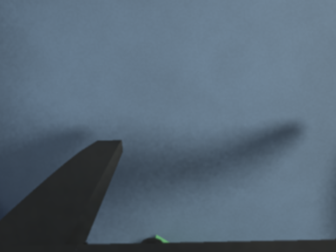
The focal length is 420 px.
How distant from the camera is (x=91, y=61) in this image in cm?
16.2

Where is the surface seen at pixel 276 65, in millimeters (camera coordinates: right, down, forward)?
(40, -23, 152)

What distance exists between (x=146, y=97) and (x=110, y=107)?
0.015m

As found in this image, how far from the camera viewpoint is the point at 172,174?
0.175 m

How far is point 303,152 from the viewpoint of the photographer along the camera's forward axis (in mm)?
164

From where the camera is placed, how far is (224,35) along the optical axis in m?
0.151

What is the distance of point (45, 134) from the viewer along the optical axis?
0.580 ft

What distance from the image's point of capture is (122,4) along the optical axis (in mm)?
152

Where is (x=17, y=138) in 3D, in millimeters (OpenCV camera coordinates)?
(-61, 5, 179)

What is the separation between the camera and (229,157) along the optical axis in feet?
0.555

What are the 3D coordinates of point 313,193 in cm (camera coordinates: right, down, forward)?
(5.9, 2.8, 17.0)

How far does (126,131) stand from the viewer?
0.171m

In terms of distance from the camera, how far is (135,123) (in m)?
0.169
